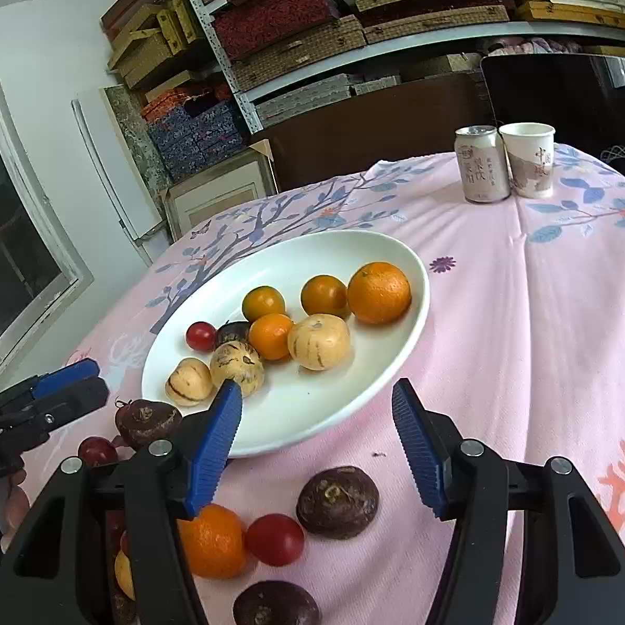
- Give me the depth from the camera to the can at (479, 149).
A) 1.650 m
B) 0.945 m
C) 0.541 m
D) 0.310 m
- D
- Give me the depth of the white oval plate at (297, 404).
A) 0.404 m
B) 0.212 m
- B
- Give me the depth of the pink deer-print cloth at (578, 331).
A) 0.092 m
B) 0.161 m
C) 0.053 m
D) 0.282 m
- B
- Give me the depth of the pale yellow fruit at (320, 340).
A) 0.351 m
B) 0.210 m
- B
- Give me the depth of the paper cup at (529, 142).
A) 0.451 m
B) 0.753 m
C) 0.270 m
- C
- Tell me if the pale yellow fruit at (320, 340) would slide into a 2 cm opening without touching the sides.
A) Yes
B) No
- B
